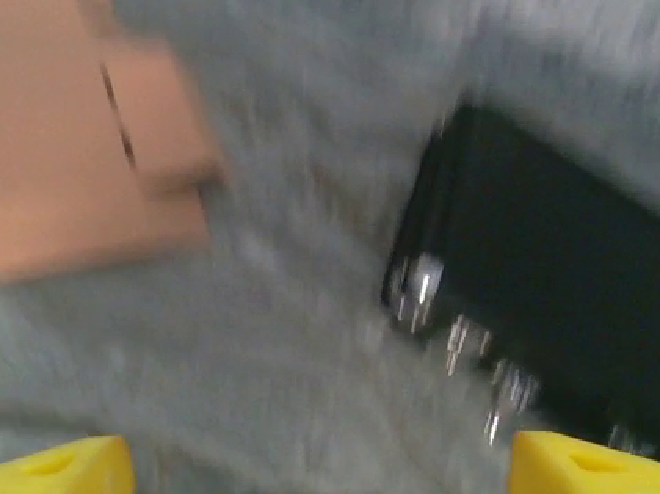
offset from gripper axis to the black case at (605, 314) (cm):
19.5 right and 15.2 down
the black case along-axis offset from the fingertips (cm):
28.3
